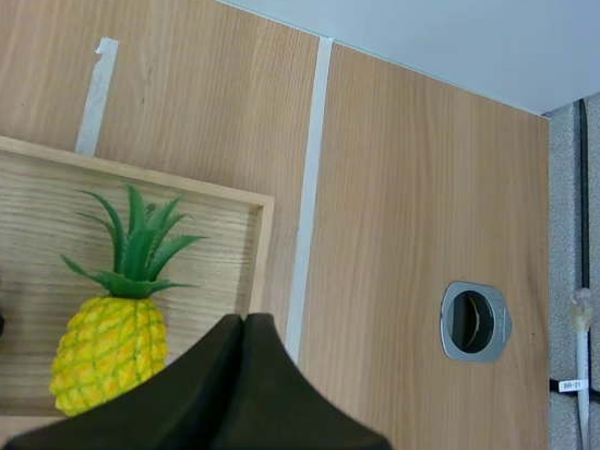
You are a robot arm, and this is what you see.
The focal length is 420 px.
(1) Please report the distance between the lens and the pineapple @ x=110, y=352. (Unit: centimetres)
Solution: 21.2
(2) Please report the distance between the lens and the point at x=258, y=26. (Unit: centimetres)
Solution: 33.8
(3) Please report the distance between the lens and the point at x=399, y=390. (Unit: centimetres)
Solution: 35.0
